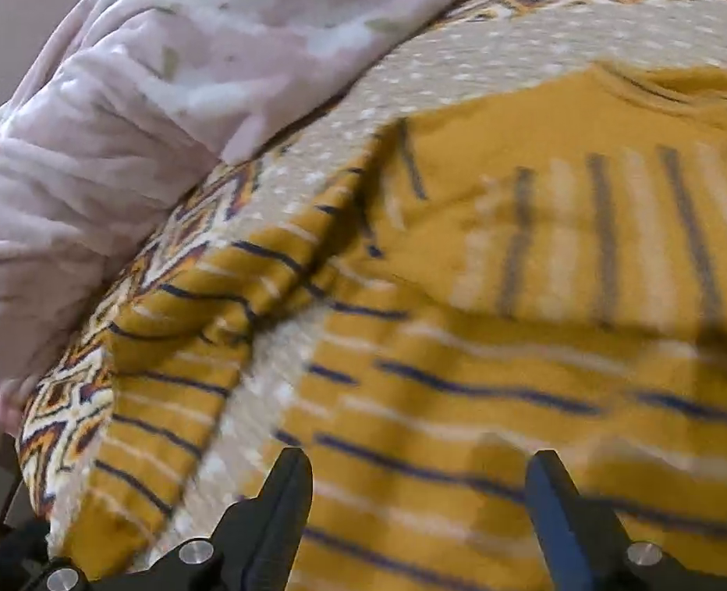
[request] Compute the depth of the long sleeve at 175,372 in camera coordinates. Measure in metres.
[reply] 0.323 m
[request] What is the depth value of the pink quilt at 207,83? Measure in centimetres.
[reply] 46.5 cm
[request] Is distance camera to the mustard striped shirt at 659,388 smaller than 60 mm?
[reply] no
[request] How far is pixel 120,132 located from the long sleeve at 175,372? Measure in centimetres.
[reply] 32.2 cm
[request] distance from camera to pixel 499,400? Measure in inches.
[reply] 7.3 in
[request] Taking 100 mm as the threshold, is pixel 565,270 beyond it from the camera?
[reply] yes
